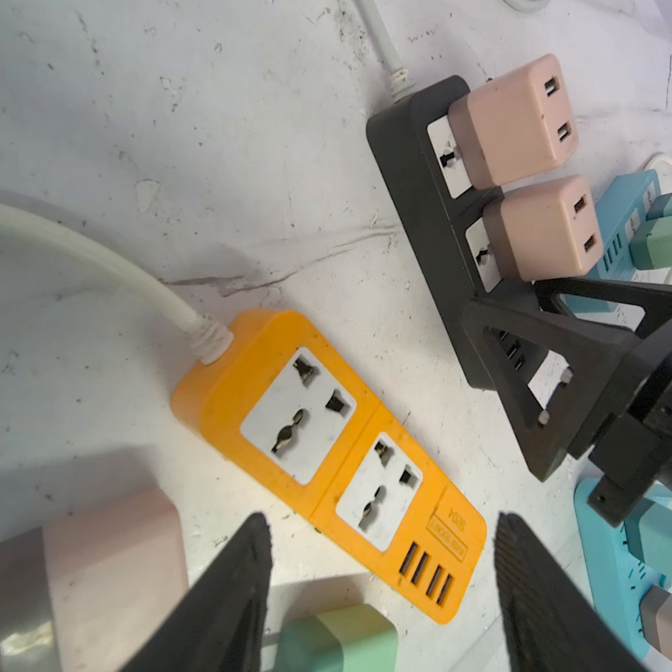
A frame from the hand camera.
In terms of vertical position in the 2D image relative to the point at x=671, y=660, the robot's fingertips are further up.
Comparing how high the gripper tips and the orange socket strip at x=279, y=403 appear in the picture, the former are lower.
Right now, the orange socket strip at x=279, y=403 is 2.4 in from the gripper tips.
